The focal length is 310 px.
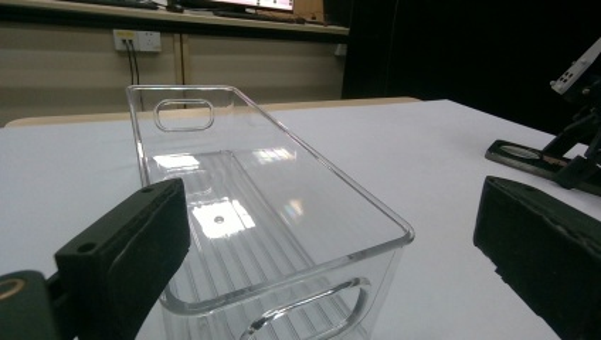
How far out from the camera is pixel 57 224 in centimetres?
21.7

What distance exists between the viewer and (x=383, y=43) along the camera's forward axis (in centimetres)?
151.9

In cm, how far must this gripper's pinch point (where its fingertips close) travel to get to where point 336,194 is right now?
6.3

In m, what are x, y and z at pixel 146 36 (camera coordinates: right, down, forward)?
(-0.639, -0.554, 1.265)

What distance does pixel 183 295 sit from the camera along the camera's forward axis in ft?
0.58

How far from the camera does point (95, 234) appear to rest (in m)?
0.06

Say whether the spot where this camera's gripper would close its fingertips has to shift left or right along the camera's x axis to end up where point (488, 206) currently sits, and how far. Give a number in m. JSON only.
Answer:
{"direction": "right", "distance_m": 0.043}

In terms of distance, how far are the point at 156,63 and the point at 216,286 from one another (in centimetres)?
141.2

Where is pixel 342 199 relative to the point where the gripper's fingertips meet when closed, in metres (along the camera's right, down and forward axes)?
(0.013, 0.009, 0.057)

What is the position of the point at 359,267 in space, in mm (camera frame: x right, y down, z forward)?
(22, 37, 117)

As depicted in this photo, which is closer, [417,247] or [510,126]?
[417,247]

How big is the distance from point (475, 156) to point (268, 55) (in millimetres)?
1436

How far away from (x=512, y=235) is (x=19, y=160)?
1.256 ft

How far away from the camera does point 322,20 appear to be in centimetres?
227.2

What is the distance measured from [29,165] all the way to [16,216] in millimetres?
86

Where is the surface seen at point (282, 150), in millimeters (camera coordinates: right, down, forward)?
(-13, -14, 228)

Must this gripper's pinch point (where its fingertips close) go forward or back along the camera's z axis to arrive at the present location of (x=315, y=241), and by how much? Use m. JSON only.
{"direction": "forward", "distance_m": 0.094}

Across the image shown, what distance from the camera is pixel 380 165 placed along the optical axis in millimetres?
364

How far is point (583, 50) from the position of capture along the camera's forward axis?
1.02 meters

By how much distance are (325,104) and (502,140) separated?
0.33 meters

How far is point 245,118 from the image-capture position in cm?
28.8

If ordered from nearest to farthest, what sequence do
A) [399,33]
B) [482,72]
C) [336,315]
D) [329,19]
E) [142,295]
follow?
[142,295]
[336,315]
[482,72]
[399,33]
[329,19]

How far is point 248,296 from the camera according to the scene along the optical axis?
92 mm

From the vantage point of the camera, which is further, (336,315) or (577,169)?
(577,169)

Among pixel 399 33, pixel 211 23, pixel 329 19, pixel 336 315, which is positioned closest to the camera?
pixel 336 315

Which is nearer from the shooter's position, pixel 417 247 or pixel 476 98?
pixel 417 247

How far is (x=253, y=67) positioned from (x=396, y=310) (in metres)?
1.62
